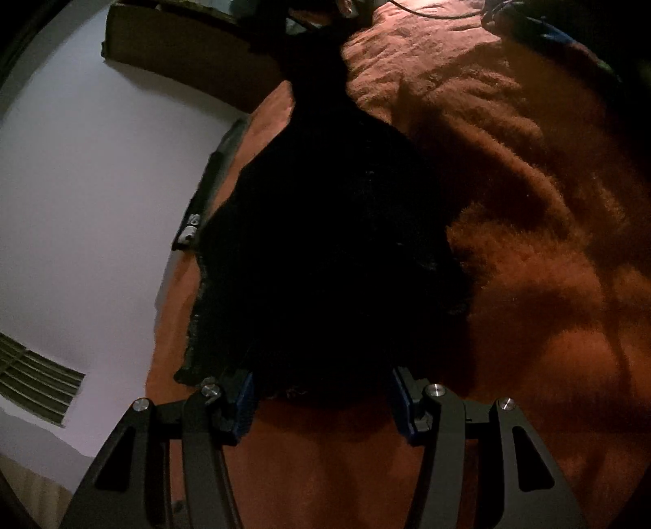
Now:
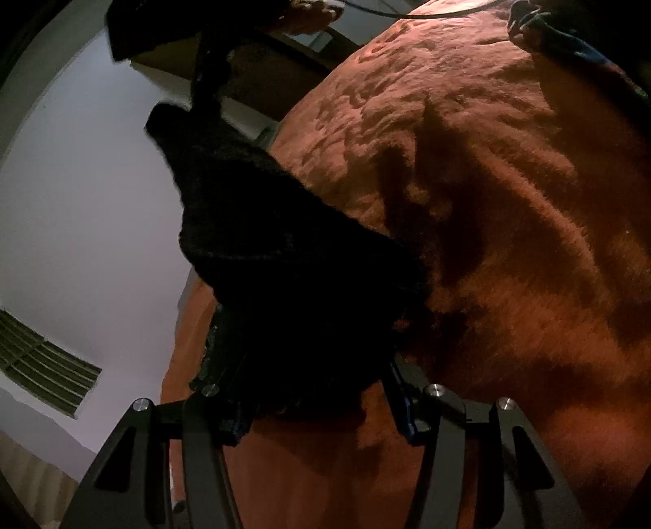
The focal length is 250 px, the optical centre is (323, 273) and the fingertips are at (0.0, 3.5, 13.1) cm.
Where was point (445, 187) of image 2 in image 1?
[420, 152]
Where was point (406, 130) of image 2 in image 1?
[382, 107]
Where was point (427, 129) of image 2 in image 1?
[401, 105]
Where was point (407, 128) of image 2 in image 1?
[382, 106]
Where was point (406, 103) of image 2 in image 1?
[380, 84]
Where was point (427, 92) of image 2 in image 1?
[401, 73]
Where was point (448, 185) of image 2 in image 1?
[423, 150]
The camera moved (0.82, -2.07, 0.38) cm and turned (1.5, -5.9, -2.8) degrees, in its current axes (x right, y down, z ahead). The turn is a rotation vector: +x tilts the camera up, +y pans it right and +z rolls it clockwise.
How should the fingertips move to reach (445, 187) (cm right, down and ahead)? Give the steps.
In image 1: (420, 152)
Lens distortion: too large to triangulate
Estimated depth ≈ 13.8 cm
Right of the camera ≈ 7.7 cm
Down from the camera ≈ -5.4 cm
Offset = (right, down, depth) - fingertips = (7.7, -5.4, 13.8) - (0.0, 3.5, 13.1) = (7.7, -8.9, 0.7) cm
Would closing now pinch that exact spot? no
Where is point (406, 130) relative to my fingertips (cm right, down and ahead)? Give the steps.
In image 1: (382, 107)
Lens distortion: too large to triangulate
Estimated depth ≈ 18.8 cm
Right of the camera ≈ 7.4 cm
Down from the camera ≈ -12.7 cm
Offset = (right, down, depth) - fingertips = (7.4, -12.7, 18.8) - (0.0, 3.5, 13.1) = (7.4, -16.2, 5.7) cm
Would closing now pinch that exact spot? no
